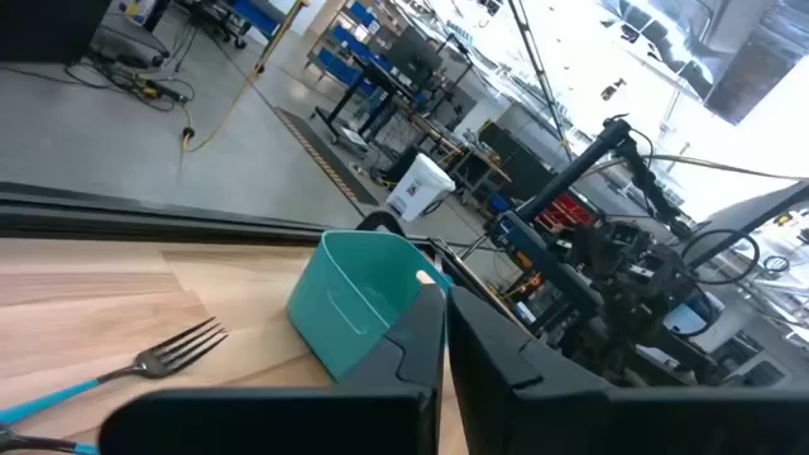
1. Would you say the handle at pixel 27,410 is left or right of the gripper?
left
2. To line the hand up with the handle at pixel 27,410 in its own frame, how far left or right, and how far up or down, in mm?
left 186 millimetres and down 86 millimetres
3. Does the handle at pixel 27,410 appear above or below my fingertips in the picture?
below
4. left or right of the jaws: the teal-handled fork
left
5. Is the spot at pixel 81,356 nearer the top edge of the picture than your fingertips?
no
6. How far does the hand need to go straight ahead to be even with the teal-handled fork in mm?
119 millimetres
